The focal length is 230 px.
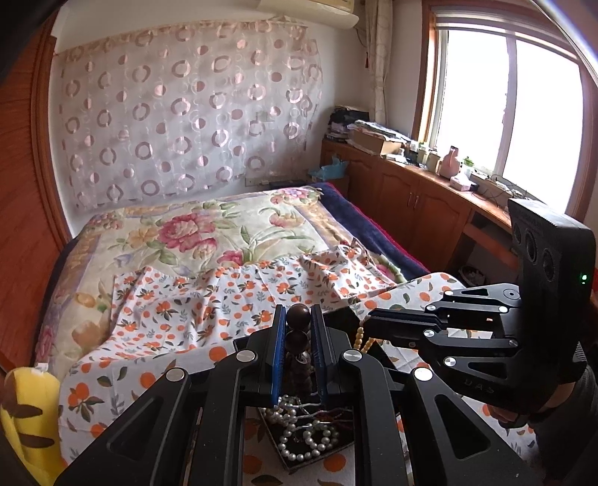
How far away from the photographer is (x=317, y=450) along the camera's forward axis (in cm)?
14.8

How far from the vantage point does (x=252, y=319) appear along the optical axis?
59.8 centimetres

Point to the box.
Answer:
(287, 462)

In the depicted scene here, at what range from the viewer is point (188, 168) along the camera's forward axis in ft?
5.424

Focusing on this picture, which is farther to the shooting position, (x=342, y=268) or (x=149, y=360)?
(x=342, y=268)

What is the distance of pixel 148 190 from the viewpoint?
156.1 centimetres

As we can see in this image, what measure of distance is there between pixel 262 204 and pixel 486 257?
1.546 m

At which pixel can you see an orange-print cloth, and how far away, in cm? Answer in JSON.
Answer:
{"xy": [168, 310], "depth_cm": 55.9}

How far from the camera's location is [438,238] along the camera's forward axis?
1236 millimetres

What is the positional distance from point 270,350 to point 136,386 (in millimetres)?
227

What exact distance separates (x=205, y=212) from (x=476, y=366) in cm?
115.8

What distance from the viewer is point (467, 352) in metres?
0.099

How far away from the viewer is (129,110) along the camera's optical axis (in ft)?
3.650

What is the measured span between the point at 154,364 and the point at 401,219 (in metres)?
1.591

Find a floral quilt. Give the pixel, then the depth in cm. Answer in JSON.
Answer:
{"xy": [186, 232], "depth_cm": 91.7}

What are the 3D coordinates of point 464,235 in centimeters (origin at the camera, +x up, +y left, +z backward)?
(11.2, -97.9, -110.2)

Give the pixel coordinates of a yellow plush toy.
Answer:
(26, 422)

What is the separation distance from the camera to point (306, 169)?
2130mm

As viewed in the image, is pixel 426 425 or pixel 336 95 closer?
pixel 426 425

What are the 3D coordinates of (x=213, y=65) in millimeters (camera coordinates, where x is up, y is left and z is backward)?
(1447, 651, -1226)

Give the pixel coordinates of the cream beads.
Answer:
(359,334)
